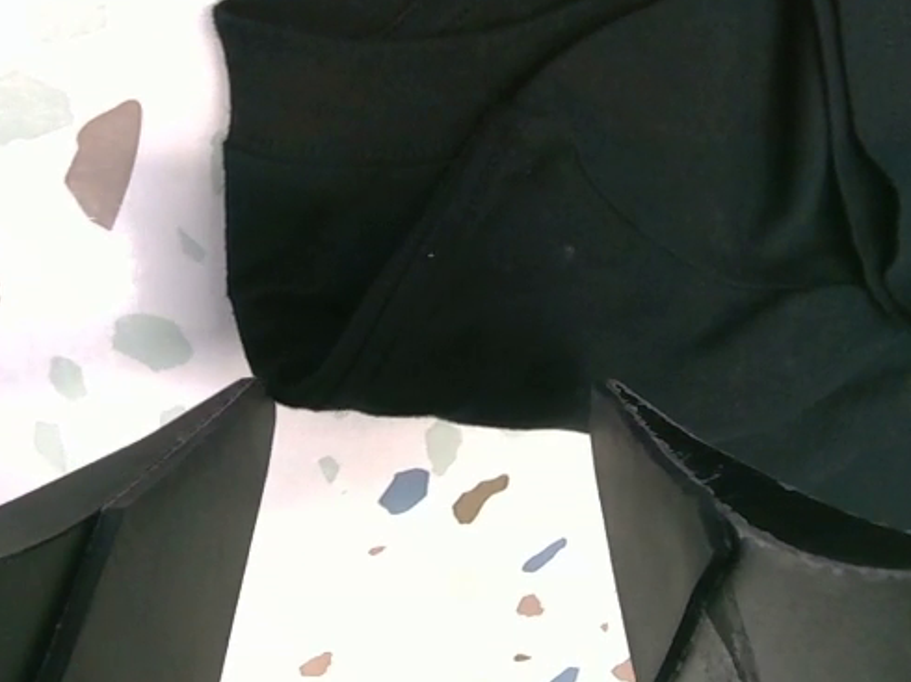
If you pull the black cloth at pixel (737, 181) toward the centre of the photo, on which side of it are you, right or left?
Left
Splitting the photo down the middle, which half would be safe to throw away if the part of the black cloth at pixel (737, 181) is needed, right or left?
Left
